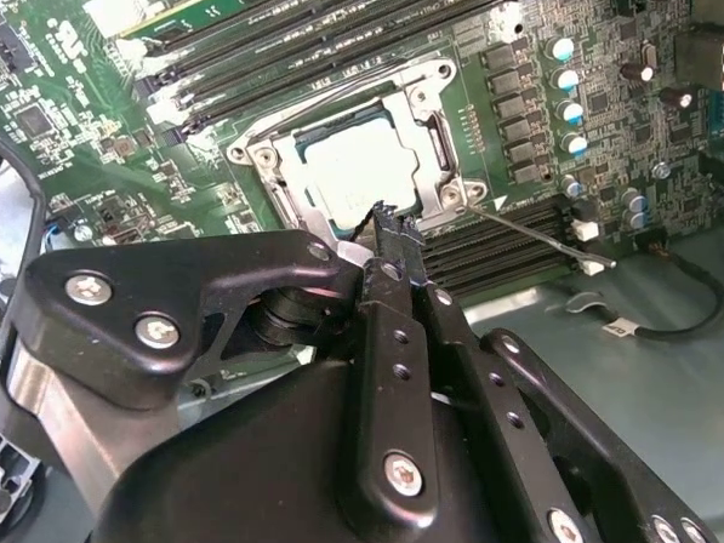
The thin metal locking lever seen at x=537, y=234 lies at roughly 22.9 cm from the camera.
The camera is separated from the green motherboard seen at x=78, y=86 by 19.2 cm.
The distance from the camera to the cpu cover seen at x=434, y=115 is 20.2 cm.
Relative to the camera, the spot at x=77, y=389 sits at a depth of 6.7 cm.
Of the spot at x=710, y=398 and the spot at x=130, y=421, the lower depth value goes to the spot at x=130, y=421.
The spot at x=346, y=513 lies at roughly 6.1 cm from the camera.
